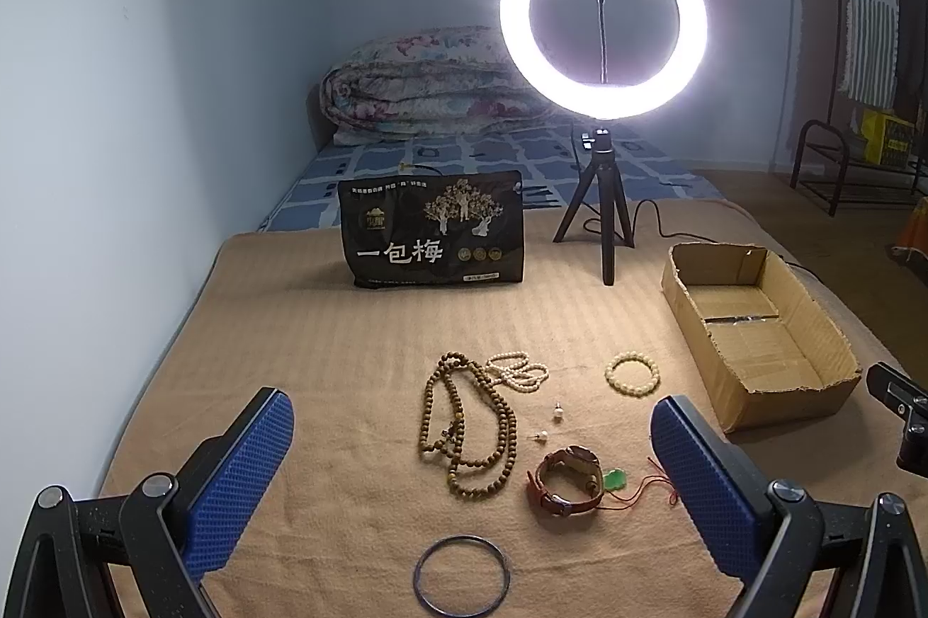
Measure the straight-line distance from the dark snack bag seen at (404,229) to the tripod seen at (601,168). Use cm. Tell me briefly.
Answer:
Around 28 centimetres.
Measure the straight-line distance from the tan blanket seen at (613,602) to the cardboard box seen at (771,356). Use cm. Tell me briefly.
Answer:
Around 34 centimetres.
How wide must the gripper open to fit around the dark snack bag seen at (404,229)? Use cm. Tell me briefly.
Answer:
About 14 centimetres, judging by the image.
Roughly how long would you say the dark snack bag seen at (404,229) is? Use cm. Tell me briefly.
Answer:
I'd put the dark snack bag seen at (404,229) at 24 centimetres.
distance from camera to the tripod seen at (601,168)? Use cm. Tell me briefly.
Answer:
About 56 centimetres from the camera.
Estimate how far from the lens the tan blanket seen at (613,602) is. Use cm. Tell me briefly.
Answer:
About 24 centimetres.
What's the camera depth reading for the dark snack bag seen at (404,229)? Use cm. Tell me briefly.
Answer:
Estimated at 56 centimetres.
